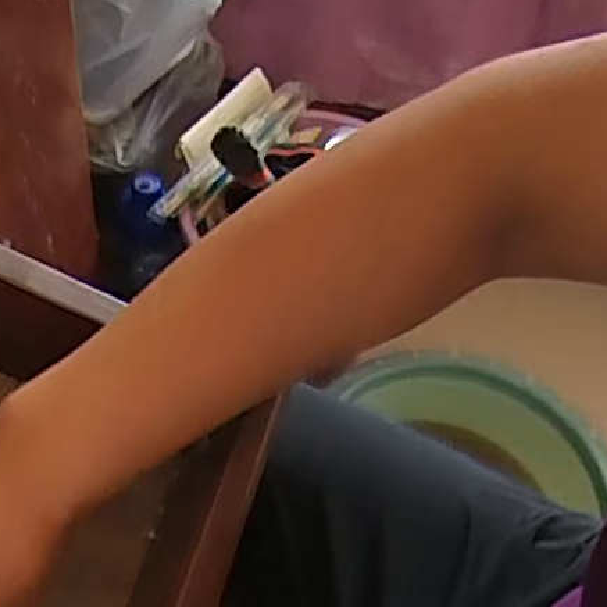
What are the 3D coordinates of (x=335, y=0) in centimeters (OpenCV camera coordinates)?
(3.1, -31.7, 95.5)

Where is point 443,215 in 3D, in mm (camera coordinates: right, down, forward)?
(45, -29, 301)

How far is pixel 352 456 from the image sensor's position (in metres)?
0.512

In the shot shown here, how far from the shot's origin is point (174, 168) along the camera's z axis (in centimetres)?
93.1

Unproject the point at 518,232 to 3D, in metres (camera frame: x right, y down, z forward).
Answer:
(0.069, -0.023, 0.299)

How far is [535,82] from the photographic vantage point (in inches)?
11.36

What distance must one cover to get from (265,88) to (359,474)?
1.669 feet

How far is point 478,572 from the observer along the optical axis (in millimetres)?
483

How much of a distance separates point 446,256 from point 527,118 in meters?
0.052

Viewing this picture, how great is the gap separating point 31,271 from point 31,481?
0.338ft

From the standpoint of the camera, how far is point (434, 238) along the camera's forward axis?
306 millimetres

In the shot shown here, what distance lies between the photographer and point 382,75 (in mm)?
1055

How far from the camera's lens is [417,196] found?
300mm

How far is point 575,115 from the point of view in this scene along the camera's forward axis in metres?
0.279

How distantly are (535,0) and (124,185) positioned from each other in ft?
1.518

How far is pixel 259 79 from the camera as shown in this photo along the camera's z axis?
2.919ft
